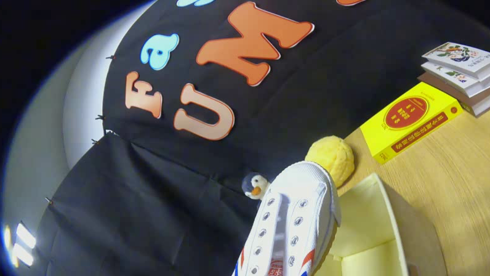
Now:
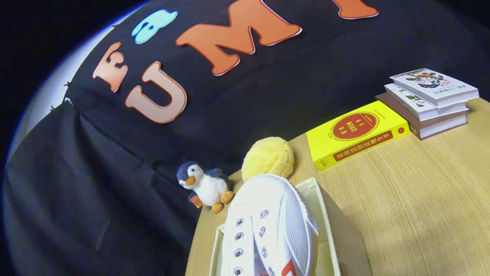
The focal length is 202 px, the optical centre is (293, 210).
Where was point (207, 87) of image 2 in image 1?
[249, 99]
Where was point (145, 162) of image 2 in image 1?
[210, 178]
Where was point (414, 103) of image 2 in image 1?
[456, 79]
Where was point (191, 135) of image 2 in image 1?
[249, 146]
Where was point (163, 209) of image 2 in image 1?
[236, 220]
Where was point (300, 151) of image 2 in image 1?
[357, 147]
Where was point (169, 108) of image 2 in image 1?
[220, 125]
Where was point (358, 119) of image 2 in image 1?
[408, 104]
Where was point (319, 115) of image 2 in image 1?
[369, 107]
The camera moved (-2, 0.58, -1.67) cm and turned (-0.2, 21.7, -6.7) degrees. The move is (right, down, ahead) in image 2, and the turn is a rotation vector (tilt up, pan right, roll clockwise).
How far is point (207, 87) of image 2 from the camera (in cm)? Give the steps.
In image 1: (249, 99)
Lens distortion: too large to triangulate
Estimated depth ~ 60.6 cm
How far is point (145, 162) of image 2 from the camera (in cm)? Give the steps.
In image 1: (210, 178)
Lens distortion: too large to triangulate
Estimated depth ~ 88.6 cm
